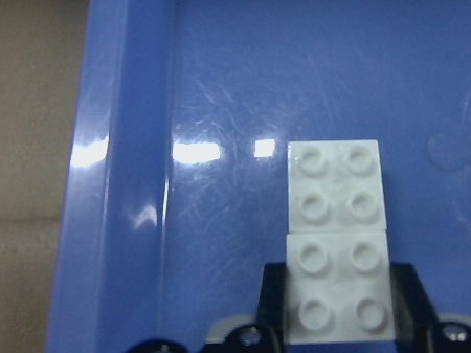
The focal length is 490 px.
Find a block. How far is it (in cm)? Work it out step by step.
Location: (336, 196)
Edge pixels: (288, 187), (381, 185)
Size in pixels = sqrt((381 - 288)**2 + (187 - 185)**2) = 93 px
Actual size ~ 3.1 cm
Depth = focal length * actual size / size in pixels = 490 * 3.1 / 93 = 16.3 cm
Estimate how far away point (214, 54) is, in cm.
21.1
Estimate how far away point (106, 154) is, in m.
0.161
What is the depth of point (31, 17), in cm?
21.9
